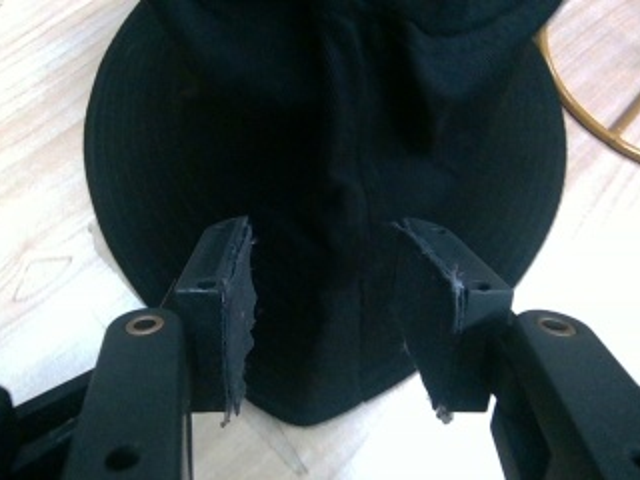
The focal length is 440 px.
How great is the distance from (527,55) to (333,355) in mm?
204

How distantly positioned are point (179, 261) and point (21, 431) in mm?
139

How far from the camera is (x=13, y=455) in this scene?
5.6 centimetres

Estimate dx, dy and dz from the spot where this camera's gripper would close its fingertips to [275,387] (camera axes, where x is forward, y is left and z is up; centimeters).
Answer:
(6.5, 1.9, -5.3)

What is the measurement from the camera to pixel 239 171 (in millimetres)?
201

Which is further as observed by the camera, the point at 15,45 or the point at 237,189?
the point at 15,45

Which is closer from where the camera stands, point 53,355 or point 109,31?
point 53,355

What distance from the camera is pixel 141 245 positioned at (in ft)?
0.651

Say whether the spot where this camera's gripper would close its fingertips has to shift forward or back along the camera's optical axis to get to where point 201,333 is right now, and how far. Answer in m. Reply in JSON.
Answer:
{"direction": "back", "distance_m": 0.039}

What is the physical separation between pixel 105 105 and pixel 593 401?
0.241m

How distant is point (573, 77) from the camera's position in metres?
0.259

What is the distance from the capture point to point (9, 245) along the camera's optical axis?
0.199 m

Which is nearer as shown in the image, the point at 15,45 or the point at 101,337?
the point at 101,337

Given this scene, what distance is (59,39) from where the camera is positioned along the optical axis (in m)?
0.243

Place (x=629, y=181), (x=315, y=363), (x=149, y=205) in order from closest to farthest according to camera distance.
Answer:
(x=315, y=363)
(x=149, y=205)
(x=629, y=181)

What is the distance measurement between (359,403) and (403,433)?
0.073ft

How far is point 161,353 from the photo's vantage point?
64mm

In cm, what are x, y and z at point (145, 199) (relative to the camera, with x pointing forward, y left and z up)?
(20.5, 8.5, 2.0)

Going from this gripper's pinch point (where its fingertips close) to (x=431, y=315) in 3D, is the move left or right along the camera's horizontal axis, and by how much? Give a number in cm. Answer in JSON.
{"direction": "right", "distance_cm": 2.2}

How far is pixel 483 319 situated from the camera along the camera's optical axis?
78 mm

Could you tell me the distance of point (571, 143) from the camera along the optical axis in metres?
0.243

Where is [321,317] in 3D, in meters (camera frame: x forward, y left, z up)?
(0.187, 0.000, -0.033)

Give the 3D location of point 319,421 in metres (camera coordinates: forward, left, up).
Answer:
(0.180, 0.001, -0.075)

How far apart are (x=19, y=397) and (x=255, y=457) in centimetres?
10.5

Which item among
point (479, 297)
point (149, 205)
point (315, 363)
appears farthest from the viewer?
point (149, 205)

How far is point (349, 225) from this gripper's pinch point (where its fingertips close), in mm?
78

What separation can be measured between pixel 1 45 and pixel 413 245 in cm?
27.7
